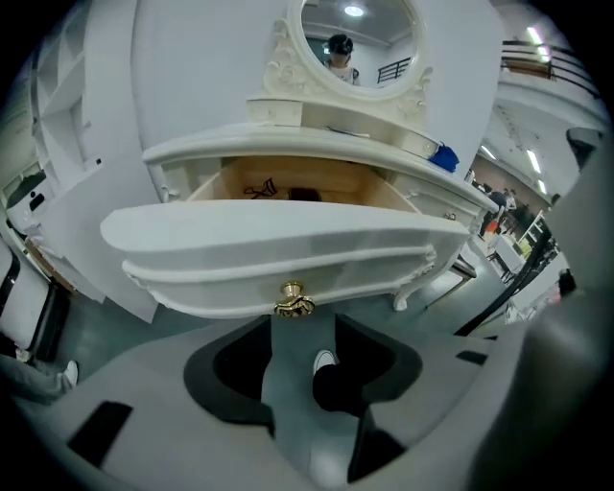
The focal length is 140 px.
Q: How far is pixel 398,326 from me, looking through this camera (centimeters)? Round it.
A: 70
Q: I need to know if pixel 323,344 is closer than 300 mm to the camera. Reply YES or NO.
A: NO
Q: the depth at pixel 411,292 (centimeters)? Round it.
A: 65
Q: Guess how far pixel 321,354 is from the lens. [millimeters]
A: 563
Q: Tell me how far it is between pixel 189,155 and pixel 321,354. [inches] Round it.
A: 31
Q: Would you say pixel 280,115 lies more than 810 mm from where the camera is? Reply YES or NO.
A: NO
